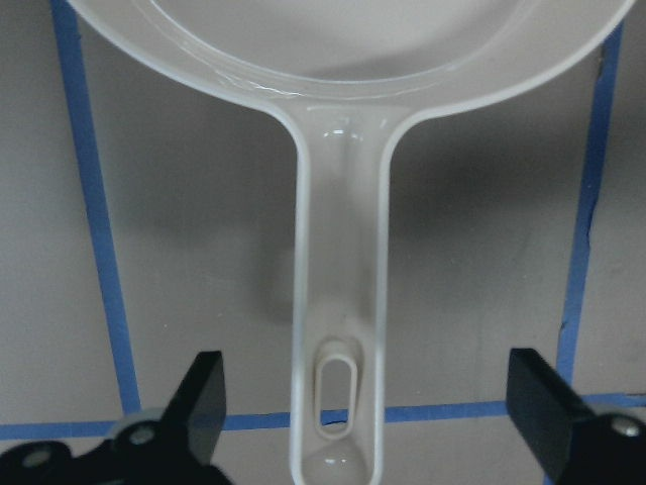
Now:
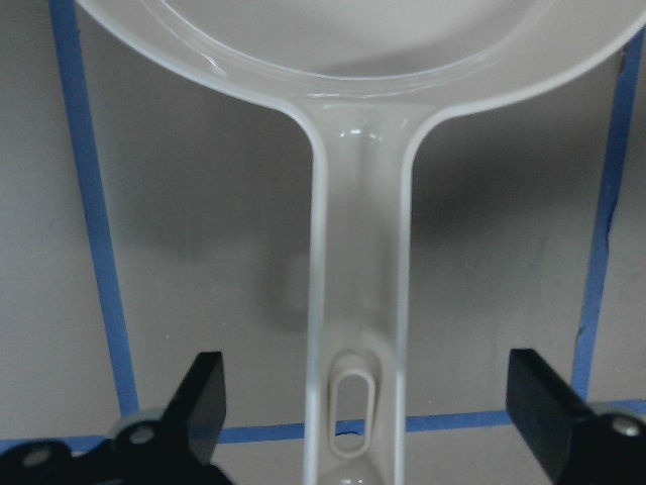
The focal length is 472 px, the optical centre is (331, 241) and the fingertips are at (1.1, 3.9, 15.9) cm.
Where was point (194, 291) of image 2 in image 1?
[190, 282]
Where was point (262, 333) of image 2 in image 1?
[255, 323]
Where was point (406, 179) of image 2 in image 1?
[384, 176]
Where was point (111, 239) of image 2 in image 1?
[111, 232]
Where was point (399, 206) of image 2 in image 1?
[377, 202]
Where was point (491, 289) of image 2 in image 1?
[475, 283]
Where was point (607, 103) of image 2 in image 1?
[585, 105]
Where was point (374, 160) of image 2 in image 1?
[356, 158]
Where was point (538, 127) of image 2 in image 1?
[519, 128]
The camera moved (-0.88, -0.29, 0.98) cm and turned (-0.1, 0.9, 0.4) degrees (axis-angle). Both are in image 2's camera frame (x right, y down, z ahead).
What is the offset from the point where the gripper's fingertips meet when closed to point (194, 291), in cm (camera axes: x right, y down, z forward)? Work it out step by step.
Same point in image 1: (190, 282)
Lens distortion: small
Corrected for the turn = (190, 282) rotated by (0.1, -0.9, -0.4) degrees = (182, 282)
Parallax in x = 182 - 194 = -12 px
Pixels from centre = 182 - 331 = -149 px
Depth = (focal length * move right - pixels from centre * move ahead) / parallax = (472 * (-0.88) - (-149) * 0.98) / (-12) = (-415.36 - (-146.02)) / (-12) = -269.34 / (-12) = 22.4 cm
Right of the camera = (x - centre x) * depth / focal length = (194 - 331) * 22.4 / 472 = -6.5 cm
Down from the camera = (y - centre y) * depth / focal length = (291 - 241) * 22.4 / 472 = 2.4 cm
From the fingertips = (right, down, depth) - fingertips = (-6.5, 2.4, 22.4) - (1.1, 3.9, 15.9) = (-7.6, -1.5, 6.5) cm
Would the fingertips close on that exact spot? no
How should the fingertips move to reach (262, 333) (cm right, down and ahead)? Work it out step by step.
Same point in image 1: (255, 323)
Lens distortion: small
Corrected for the turn = (255, 323) rotated by (0.1, -0.9, -0.4) degrees = (248, 323)
Parallax in x = 248 - 262 = -14 px
Pixels from centre = 248 - 331 = -83 px
Depth = (focal length * move right - pixels from centre * move ahead) / parallax = (472 * (-0.88) - (-83) * 0.98) / (-14) = (-415.36 - (-81.34)) / (-14) = -334.02 / (-14) = 23.9 cm
Right of the camera = (x - centre x) * depth / focal length = (262 - 331) * 23.9 / 472 = -3.5 cm
Down from the camera = (y - centre y) * depth / focal length = (333 - 241) * 23.9 / 472 = 4.7 cm
From the fingertips = (right, down, depth) - fingertips = (-3.5, 4.7, 23.9) - (1.1, 3.9, 15.9) = (-4.6, 0.8, 8.0) cm
Would the fingertips close on that exact spot? no
